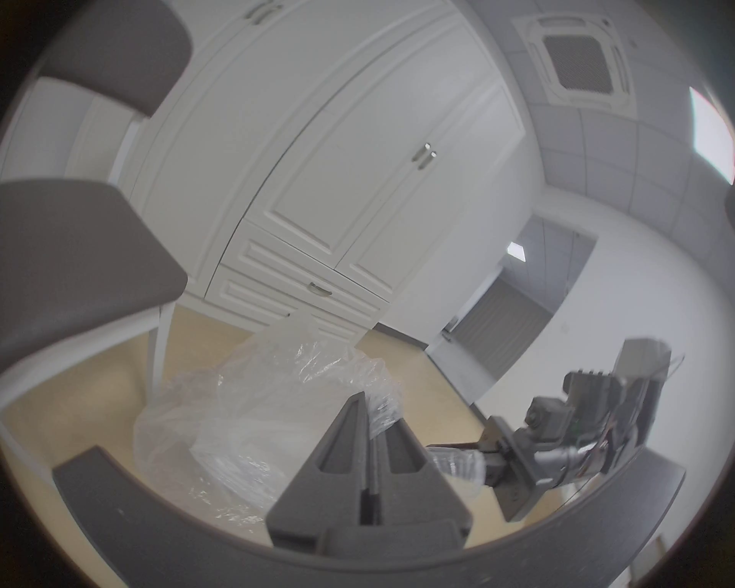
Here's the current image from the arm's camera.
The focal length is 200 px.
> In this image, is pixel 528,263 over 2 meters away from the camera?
Yes.
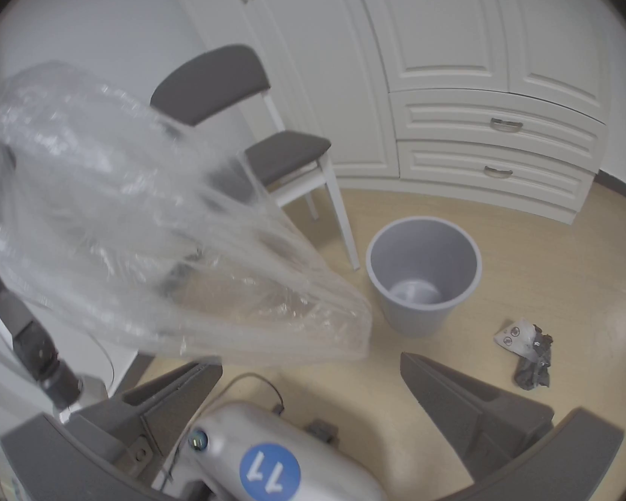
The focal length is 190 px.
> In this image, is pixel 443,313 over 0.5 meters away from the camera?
No.
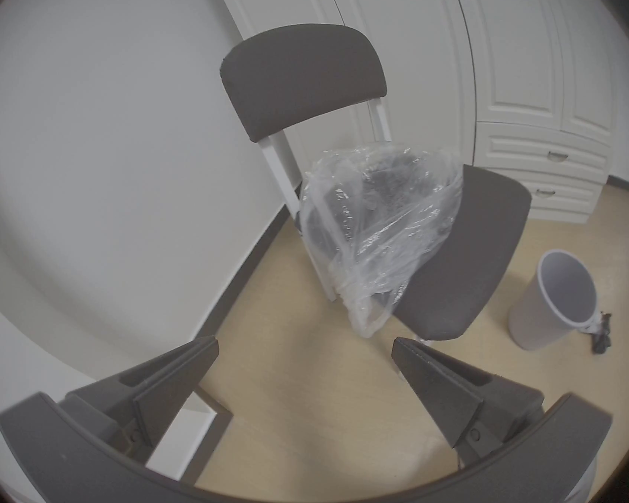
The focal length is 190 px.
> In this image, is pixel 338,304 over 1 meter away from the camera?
No.
